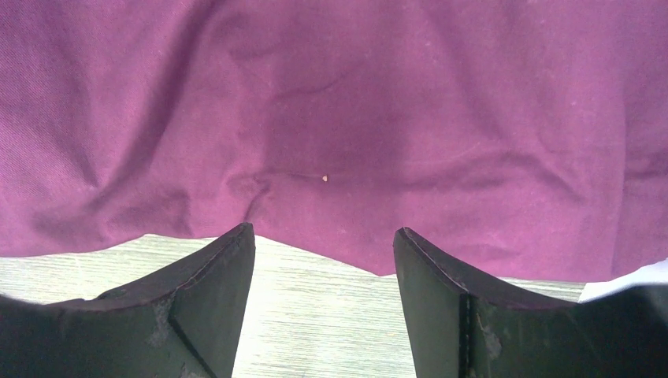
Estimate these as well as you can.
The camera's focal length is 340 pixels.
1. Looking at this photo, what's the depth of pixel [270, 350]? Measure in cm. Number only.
28.0
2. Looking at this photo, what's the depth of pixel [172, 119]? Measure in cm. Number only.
20.7
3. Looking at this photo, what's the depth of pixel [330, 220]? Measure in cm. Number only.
21.8
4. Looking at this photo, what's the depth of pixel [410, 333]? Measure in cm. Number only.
12.2
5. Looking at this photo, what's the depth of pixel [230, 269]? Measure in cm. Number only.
11.4
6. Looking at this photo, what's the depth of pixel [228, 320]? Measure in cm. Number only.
11.2
